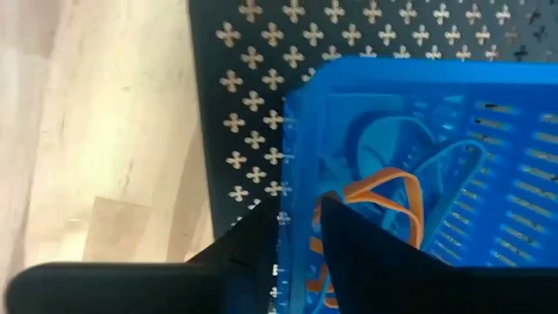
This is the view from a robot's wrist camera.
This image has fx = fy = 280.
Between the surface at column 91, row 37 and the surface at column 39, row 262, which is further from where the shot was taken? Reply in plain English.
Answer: The surface at column 39, row 262 sits farther back.
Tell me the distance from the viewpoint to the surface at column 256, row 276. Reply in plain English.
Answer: Approximately 2.5 inches.
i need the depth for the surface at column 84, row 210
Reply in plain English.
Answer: That's 9.7 inches.
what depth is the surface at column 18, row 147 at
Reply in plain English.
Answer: Roughly 8.5 inches.
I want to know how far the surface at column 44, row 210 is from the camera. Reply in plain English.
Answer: The camera is 9.4 inches from the surface at column 44, row 210.
